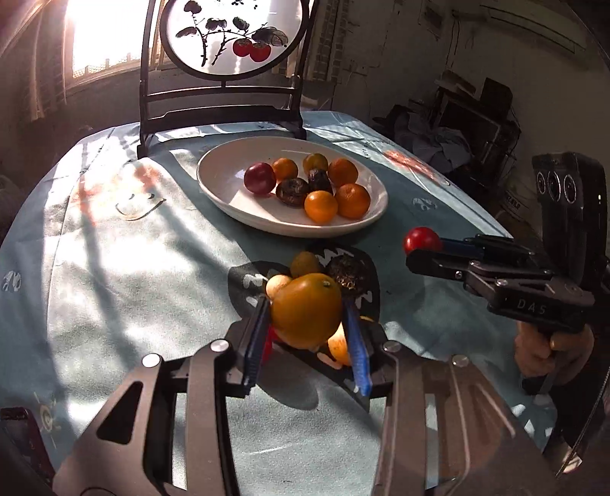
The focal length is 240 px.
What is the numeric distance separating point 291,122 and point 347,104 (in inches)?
34.49

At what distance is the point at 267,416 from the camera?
12.2cm

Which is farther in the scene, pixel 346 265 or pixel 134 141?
pixel 134 141

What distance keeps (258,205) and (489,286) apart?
24.4 centimetres

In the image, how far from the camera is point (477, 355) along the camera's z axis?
0.170 metres

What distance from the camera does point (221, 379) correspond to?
0.214ft

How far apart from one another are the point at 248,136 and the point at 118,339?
1.448ft

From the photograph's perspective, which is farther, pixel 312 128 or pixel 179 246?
pixel 312 128

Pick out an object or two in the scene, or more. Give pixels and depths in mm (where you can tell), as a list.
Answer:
- round painted screen (232, 34)
- dark patterned mat (244, 284): 195 mm
- yellow-orange fruit (307, 314): 106 mm
- white plate (225, 171): 308 mm
- light blue cloth (133, 267): 179 mm

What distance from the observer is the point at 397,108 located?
43.19 inches

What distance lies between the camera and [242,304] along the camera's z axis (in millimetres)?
185

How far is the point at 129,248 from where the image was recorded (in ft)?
0.630

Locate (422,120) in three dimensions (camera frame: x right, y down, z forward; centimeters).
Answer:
(66.3, -68.8, 107.6)

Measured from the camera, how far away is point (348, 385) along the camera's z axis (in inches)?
5.80

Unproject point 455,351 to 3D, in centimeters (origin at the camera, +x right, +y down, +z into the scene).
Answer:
(14.5, 10.6, 17.5)

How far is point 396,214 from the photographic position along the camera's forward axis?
1.057ft

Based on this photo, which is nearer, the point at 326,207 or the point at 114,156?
the point at 326,207

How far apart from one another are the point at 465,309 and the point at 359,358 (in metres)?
0.210
